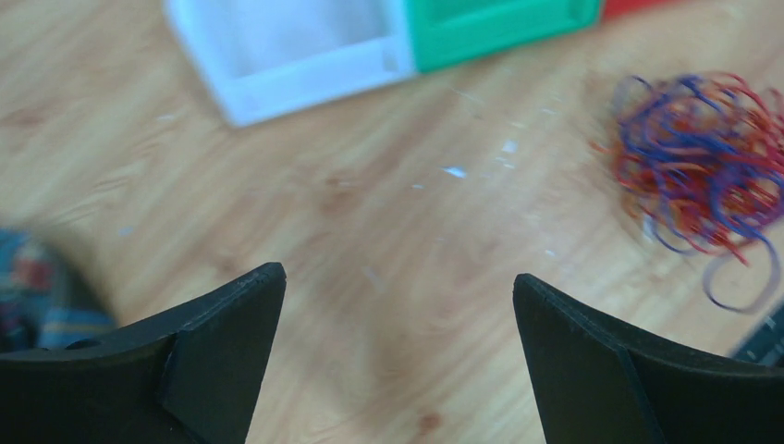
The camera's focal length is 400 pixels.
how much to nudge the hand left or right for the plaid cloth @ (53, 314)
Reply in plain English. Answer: My estimate is 20.4 cm left.
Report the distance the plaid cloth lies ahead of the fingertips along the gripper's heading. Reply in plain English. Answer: Estimated 2.4 cm.
